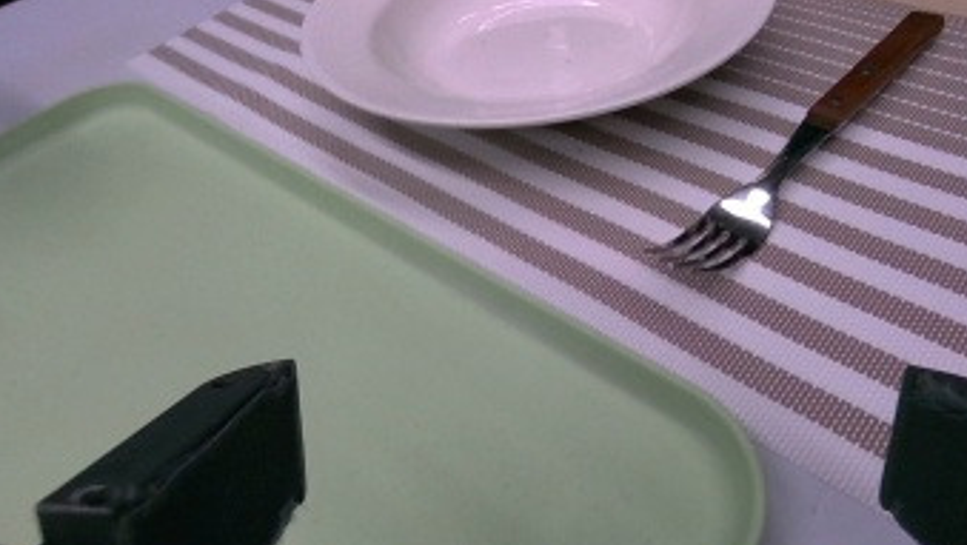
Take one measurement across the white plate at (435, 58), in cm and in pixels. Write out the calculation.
True size ≈ 16.7 cm
Edges: (306, 61), (723, 61)
Size in pixels = 723 − 306 = 417 px
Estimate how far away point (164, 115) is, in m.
0.306
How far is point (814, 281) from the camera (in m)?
0.199
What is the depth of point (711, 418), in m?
0.162
